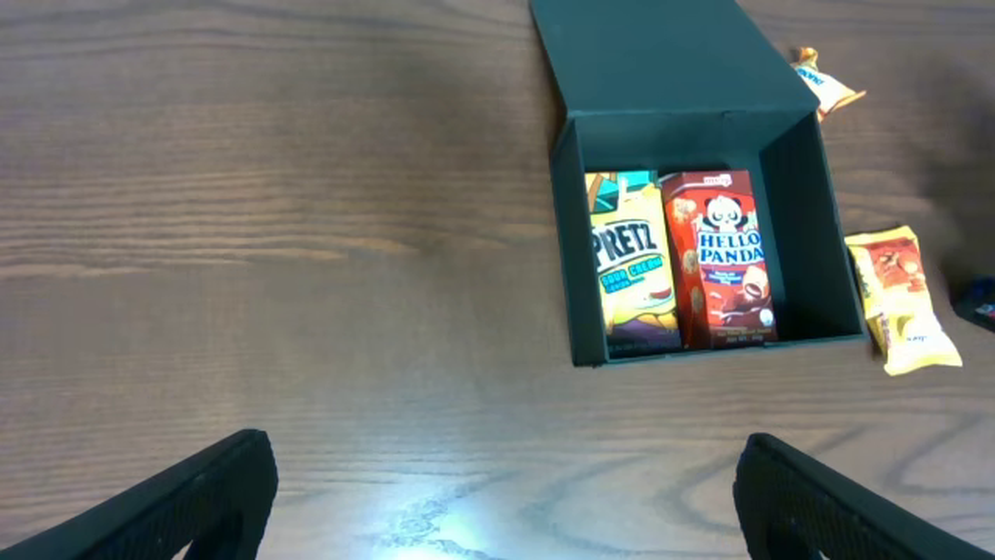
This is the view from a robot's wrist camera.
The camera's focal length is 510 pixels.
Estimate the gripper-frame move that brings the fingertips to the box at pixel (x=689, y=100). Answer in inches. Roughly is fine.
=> right: 6 in, up: 1 in, forward: 13 in
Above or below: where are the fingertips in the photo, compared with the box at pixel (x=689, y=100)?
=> below
